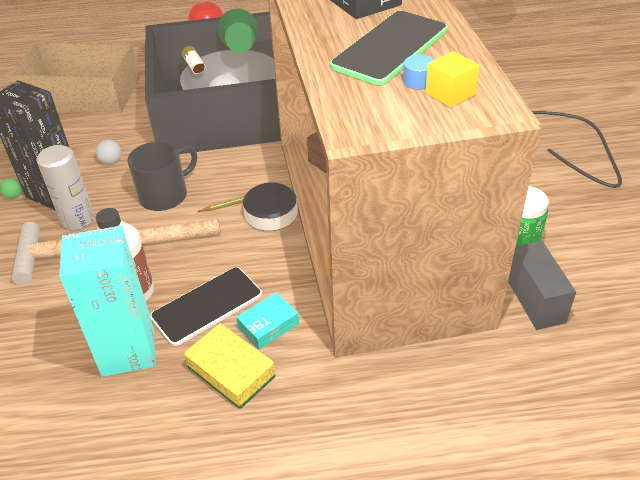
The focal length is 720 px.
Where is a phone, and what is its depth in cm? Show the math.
Pixel: (205, 306)
Endpoints: (160, 331), (250, 279)
Size in pixels = √((250 − 160)² + (331 − 279)²) = 104 px
Actual size ≈ 14.8 cm
Depth = focal length × actual size ÷ size in pixels = 720 × 14.8 ÷ 104 = 102.5 cm
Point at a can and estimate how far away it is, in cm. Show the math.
Pixel: (270, 206)
Endpoints: (244, 208), (296, 204)
Size in pixels = √((296 − 244)² + (208 − 204)²) = 52 px
Actual size ≈ 8.1 cm
Depth = focal length × actual size ÷ size in pixels = 720 × 8.1 ÷ 52 = 112.2 cm
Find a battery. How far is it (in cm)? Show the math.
Pixel: (193, 59)
Endpoints: (185, 47), (201, 72)
Size in pixels = √((201 − 185)² + (72 − 47)²) = 30 px
Actual size ≈ 5.7 cm
Depth = focal length × actual size ÷ size in pixels = 720 × 5.7 ÷ 30 = 136.8 cm
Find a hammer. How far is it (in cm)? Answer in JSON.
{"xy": [52, 248], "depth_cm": 108.5}
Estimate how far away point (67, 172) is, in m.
1.069
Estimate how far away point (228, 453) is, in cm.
85.3
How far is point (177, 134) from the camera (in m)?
1.249
